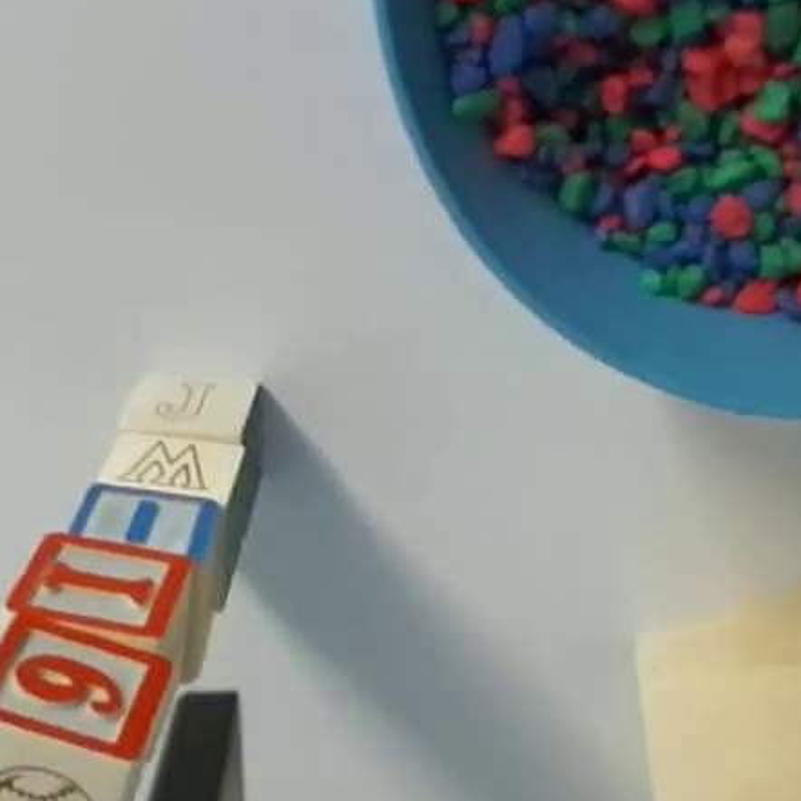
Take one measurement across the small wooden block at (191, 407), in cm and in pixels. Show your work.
Actual size ≈ 3.2 cm
Opposite edges: (128, 400), (254, 415)
Apparent size = √((254 − 128)² + (415 − 400)²) = 127 px
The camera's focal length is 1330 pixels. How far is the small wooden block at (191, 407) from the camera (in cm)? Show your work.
Depth = focal length × actual size / apparent size = 1330 × 3.2 / 127 = 33.5 cm
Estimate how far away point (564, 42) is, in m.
0.247
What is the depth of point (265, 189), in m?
0.314
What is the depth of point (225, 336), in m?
0.337
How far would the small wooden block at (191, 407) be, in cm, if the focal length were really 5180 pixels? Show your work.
Depth = focal length × actual size / apparent size = 5180 × 3.2 / 127 = 130.5 cm
